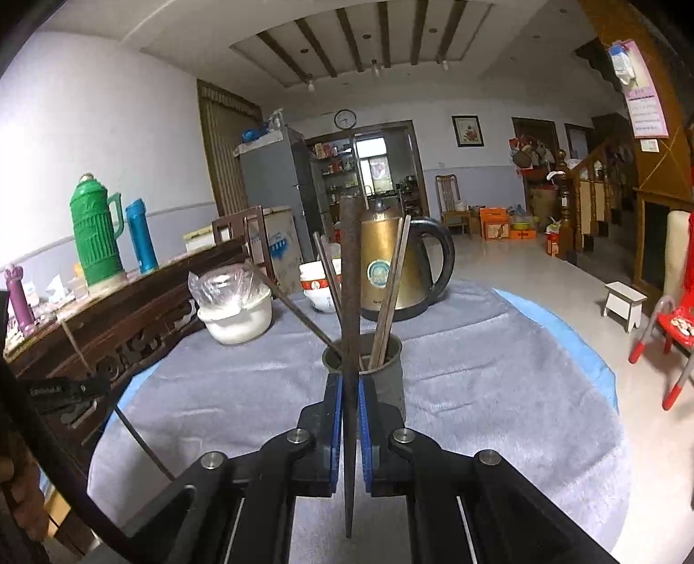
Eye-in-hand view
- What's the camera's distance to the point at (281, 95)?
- Around 3.52 meters.
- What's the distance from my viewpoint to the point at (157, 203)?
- Around 1.66 meters.
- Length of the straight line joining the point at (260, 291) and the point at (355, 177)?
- Around 4.45 meters.
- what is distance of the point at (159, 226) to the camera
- Around 1.67 meters.
